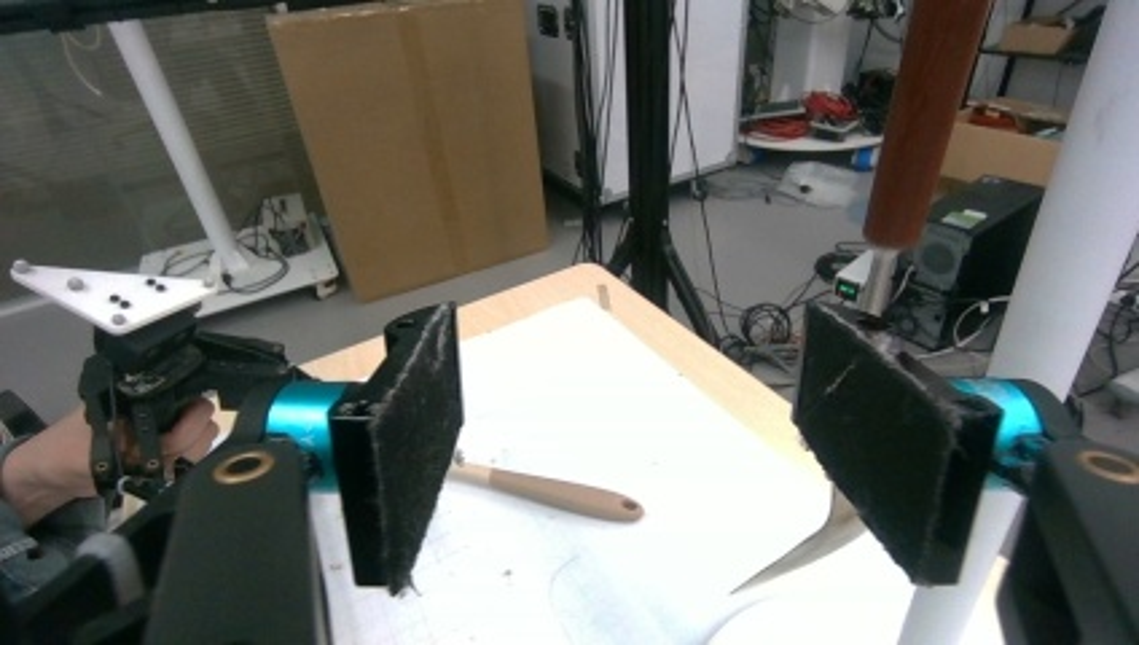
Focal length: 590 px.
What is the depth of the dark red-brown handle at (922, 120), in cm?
15.9
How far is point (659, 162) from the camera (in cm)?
146.1
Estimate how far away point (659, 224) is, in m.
1.55
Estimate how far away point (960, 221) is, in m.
1.42
